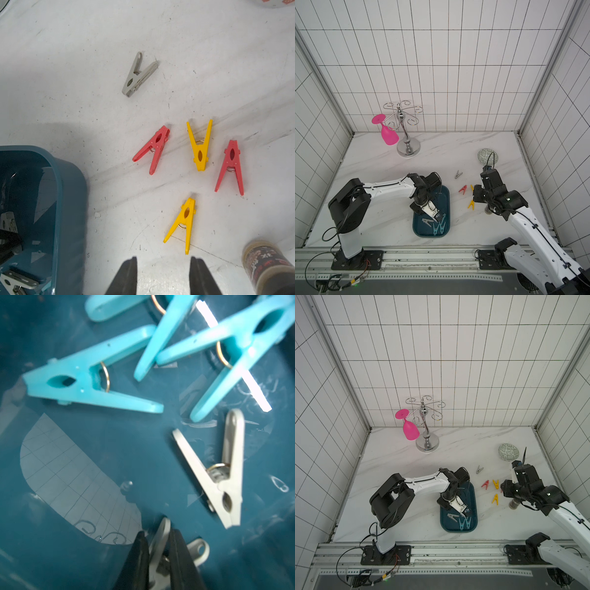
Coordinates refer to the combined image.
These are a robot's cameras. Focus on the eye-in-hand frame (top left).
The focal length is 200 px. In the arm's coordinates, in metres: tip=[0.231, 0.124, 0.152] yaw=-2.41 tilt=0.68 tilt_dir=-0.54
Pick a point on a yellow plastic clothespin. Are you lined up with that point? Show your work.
Yellow plastic clothespin: at (183, 221)
Where the gripper would land if lowered straight down: (194, 227)
Gap right in the picture ≈ -0.010 m
Gap up in the picture ≈ 0.007 m
Picture right, in the arm's axes = (cos(yaw), sin(yaw)) = (cos(-2.41), sin(-2.41)) = (-0.744, -0.668)
Picture up, in the arm's axes = (-sin(yaw), cos(yaw)) = (0.668, -0.744)
Move = gap right * picture right + gap up * picture up = -0.010 * (-0.744, -0.668) + 0.007 * (0.668, -0.744) = (0.012, 0.001) m
New position = tip + move = (0.231, 0.124) + (0.012, 0.001) = (0.243, 0.125) m
Distance to move = sqrt(0.012^2 + 0.001^2) = 0.012 m
Lined up (within 0.02 m)? 0.012 < 0.02, so yes
